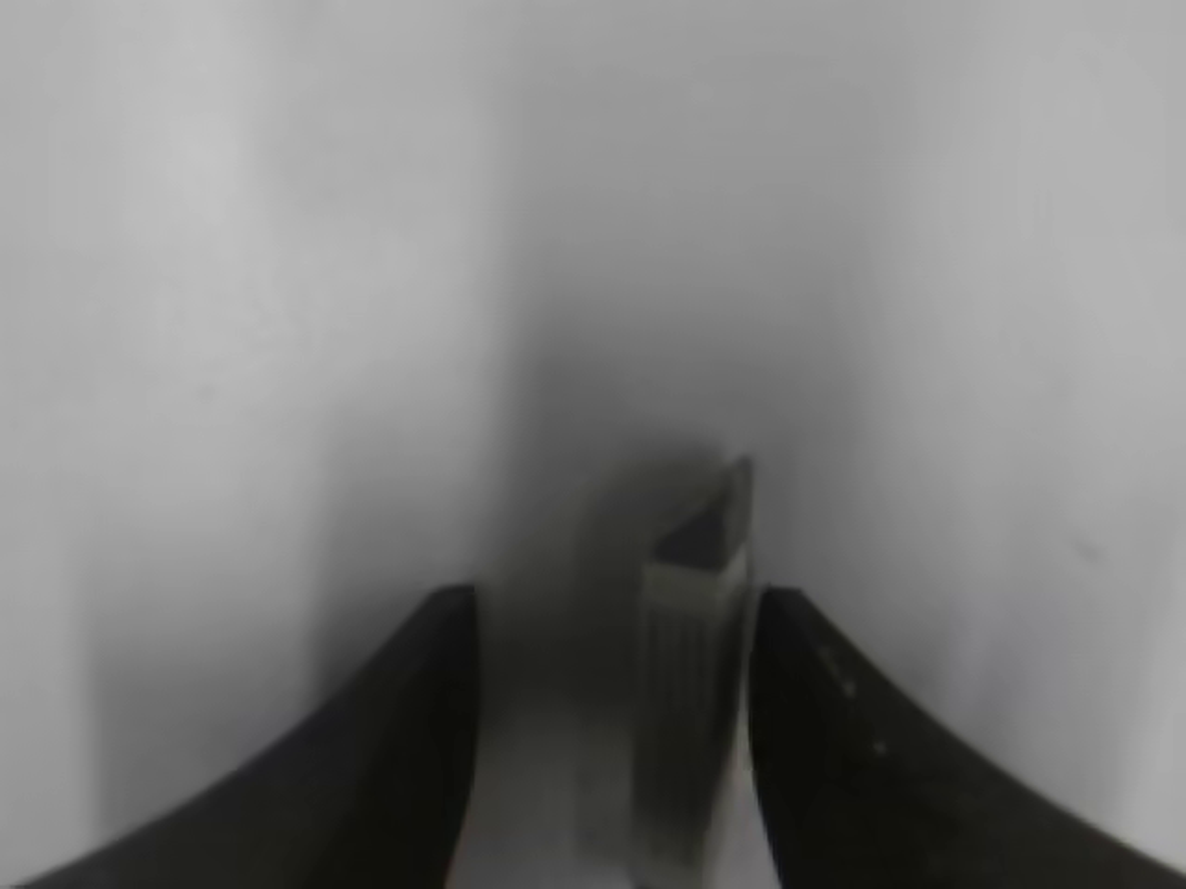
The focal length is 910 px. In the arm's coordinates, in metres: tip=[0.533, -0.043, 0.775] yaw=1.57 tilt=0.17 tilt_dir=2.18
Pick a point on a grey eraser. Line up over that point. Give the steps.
Grey eraser: at (695, 667)
Where the gripper would land: (609, 651)
Offset right in the image ~ 0.008 m
Offset up in the image ~ 0.006 m
Image right, in the arm's axes = (cos(yaw), sin(yaw)) = (cos(1.57), sin(1.57)) = (0.001, 1.000)
Image up, in the arm's axes = (-sin(yaw), cos(yaw)) = (-1.000, 0.001)
Move = offset right * image right + offset up * image up = 0.008 * (0.001, 1.000) + 0.006 * (-1.000, 0.001) = (-0.006, 0.008) m
Goal = tip + move = (0.533, -0.043) + (-0.006, 0.008) = (0.527, -0.035) m
Length of the move = sqrt((-0.006)**2 + 0.008**2) = 0.010 m
Lined up before the move (within 0.02 m)? 0.010 < 0.02, so yes
